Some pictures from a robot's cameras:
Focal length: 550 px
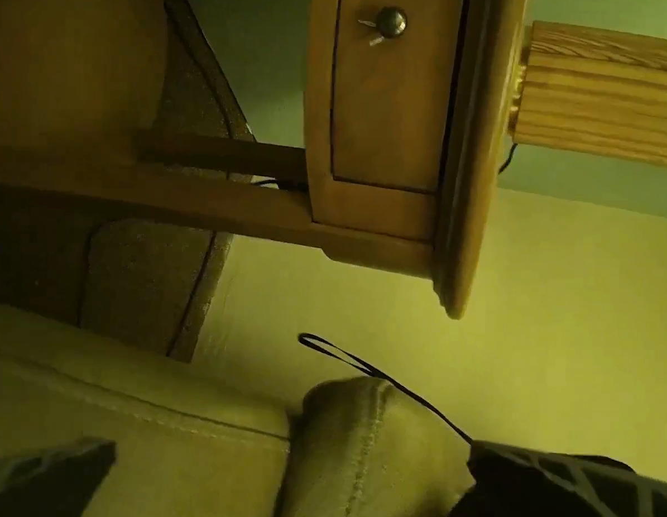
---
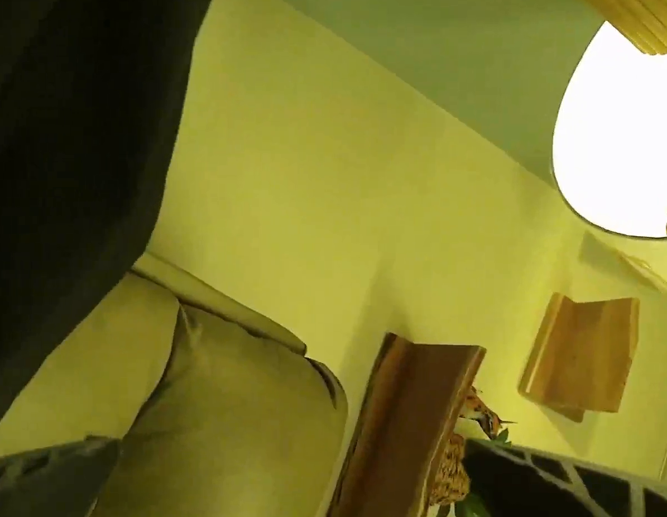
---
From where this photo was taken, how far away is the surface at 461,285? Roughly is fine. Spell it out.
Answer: One hundred forty-one centimetres
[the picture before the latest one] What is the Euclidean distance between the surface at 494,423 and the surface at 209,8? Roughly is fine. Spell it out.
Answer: One hundred six centimetres
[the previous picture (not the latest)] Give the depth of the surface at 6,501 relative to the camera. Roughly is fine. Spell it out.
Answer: Seven centimetres
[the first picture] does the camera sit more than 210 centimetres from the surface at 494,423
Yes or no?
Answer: No
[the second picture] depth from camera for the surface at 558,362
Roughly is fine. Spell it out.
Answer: One hundred forty-seven centimetres
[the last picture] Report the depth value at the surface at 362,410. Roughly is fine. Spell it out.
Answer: One hundred twenty-four centimetres
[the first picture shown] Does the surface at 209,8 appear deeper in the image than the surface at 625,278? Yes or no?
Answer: No
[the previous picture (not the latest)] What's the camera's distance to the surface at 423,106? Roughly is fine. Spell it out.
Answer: Thirty-five centimetres
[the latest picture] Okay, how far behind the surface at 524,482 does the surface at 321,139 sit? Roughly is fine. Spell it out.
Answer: One hundred nineteen centimetres
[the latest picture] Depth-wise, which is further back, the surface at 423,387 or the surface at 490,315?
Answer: The surface at 490,315
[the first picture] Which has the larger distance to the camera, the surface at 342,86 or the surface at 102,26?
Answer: The surface at 102,26
